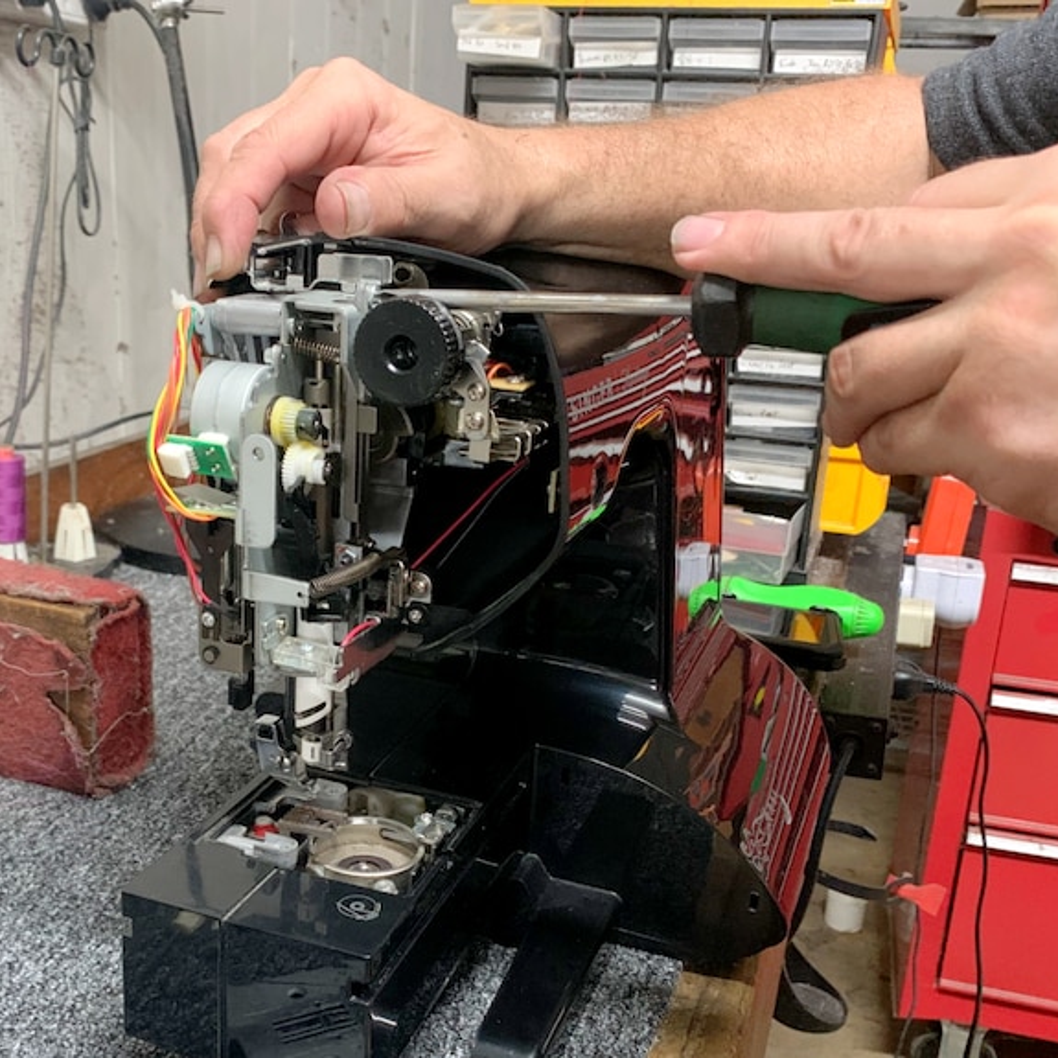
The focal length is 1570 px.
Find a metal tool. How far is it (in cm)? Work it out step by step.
Pixel: (711, 313)
Endpoints: (398, 295), (935, 302)
Size in the image = √((935 − 398)² + (302 − 295)²) = 537 px
Real size ≈ 18.8 cm
Distance = focal length × real size ÷ size in the image = 1570 × 18.8 ÷ 537 = 55.0 cm
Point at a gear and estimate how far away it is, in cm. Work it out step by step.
Pixel: (407, 352)
Endpoints: (372, 396), (442, 306)
Size in the image = √((442 − 372)² + (396 − 306)²) = 114 px
Real size ≈ 4.4 cm
Distance = focal length × real size ÷ size in the image = 1570 × 4.4 ÷ 114 = 60.6 cm
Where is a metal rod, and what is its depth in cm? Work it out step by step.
Pixel: (556, 302)
Endpoints: (387, 291), (692, 306)
Size in the image = √((692 − 387)² + (306 − 291)²) = 305 px
Real size ≈ 11.4 cm
Distance = focal length × real size ÷ size in the image = 1570 × 11.4 ÷ 305 = 58.7 cm
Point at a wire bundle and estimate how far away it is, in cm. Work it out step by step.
Pixel: (162, 429)
Endpoints: (177, 311), (203, 602)
Size in the image = √((203 − 177)² + (602 − 311)²) = 292 px
Real size ≈ 11.9 cm
Distance = focal length × real size ÷ size in the image = 1570 × 11.9 ÷ 292 = 64.0 cm
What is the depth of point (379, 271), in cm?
65.1
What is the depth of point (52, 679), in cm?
90.2
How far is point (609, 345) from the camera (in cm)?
68.1
